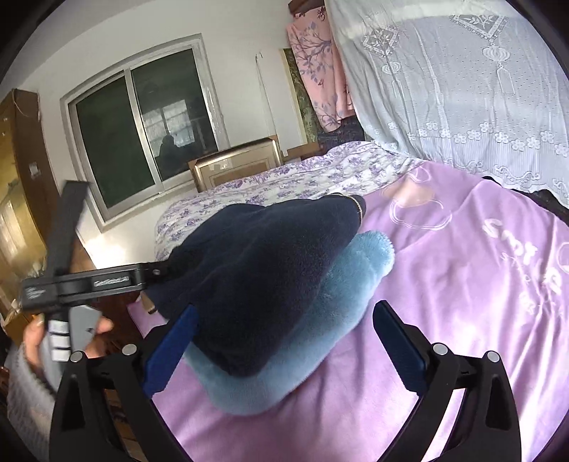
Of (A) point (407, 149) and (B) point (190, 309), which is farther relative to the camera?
(A) point (407, 149)

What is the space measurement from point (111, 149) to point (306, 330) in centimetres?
168.2

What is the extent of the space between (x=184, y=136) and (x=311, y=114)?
0.925 m

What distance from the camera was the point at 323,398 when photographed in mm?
167

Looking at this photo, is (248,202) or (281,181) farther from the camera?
(281,181)

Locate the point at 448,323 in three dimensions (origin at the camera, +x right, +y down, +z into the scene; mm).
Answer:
(191, 98, 189)

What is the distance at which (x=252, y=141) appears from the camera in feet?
4.684

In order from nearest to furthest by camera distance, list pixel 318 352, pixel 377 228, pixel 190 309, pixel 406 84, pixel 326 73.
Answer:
1. pixel 190 309
2. pixel 318 352
3. pixel 377 228
4. pixel 406 84
5. pixel 326 73

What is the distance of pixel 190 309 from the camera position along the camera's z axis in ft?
0.328

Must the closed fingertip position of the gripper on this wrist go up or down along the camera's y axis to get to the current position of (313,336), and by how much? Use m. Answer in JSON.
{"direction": "down", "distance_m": 0.042}

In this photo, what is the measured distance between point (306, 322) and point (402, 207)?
0.404 meters

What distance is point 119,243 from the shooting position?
3.966ft

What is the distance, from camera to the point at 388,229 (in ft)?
1.287

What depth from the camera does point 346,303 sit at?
19.5 cm

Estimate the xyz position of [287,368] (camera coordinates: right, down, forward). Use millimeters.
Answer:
(1, 100, 150)

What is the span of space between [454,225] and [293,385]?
42.5 cm

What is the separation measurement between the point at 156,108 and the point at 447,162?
167.9 centimetres

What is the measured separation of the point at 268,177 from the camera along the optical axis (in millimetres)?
758

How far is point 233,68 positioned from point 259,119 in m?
0.442

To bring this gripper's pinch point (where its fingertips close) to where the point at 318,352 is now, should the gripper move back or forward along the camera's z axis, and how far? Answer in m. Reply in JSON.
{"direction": "forward", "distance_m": 0.037}

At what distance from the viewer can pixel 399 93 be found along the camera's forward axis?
0.614 metres

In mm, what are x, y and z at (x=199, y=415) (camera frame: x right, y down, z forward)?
(-98, 198, 172)

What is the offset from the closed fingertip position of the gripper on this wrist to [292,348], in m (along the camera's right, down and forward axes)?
(0.004, 0.048, 0.027)

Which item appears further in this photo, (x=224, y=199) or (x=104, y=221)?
(x=104, y=221)

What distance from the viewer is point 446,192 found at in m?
0.453

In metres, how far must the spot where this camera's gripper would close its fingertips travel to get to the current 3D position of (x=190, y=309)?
0.058

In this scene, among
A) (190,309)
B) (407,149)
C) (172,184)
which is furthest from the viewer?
(172,184)
